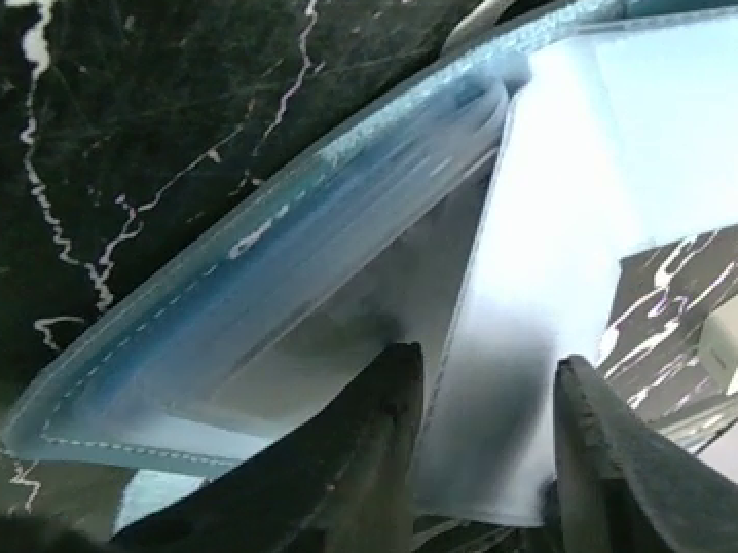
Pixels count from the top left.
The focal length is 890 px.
Operator: Is the surface at (x=362, y=385) less than 30 centimetres from the camera?
A: No
B: Yes
Robot: B
Operator: Not the pixel distance, the real one: how far is the surface at (x=220, y=173) from the surface at (x=691, y=408)?
A: 31.6 centimetres
B: 47.6 centimetres
Robot: B
Operator: Tell me how far it is between the surface at (x=580, y=512) and the surface at (x=9, y=64).
A: 3.8 centimetres
B: 7.2 centimetres
Robot: B
Operator: What depth would a depth sensor at the camera report for the surface at (x=311, y=342)?
A: 4.7 centimetres
B: 14.0 centimetres
C: 8.1 centimetres
Robot: B
Operator: Is the surface at (x=9, y=64) more distant from the camera than 4 centimetres?
A: No
B: Yes
Robot: B
Operator: Camera distance of the surface at (x=580, y=167)?
A: 29.3 centimetres
B: 13.4 centimetres
C: 43.4 centimetres
D: 19.8 centimetres
Robot: B
Operator: What depth would a depth sensor at the camera report for the surface at (x=580, y=512)?
A: 21.0 centimetres
B: 9.6 centimetres
Robot: B
Operator: Work out how far the surface at (x=691, y=408) is from the camera's viewpoint.
A: 52.6 centimetres
B: 35.2 centimetres
C: 15.8 centimetres
D: 23.6 centimetres
Robot: A
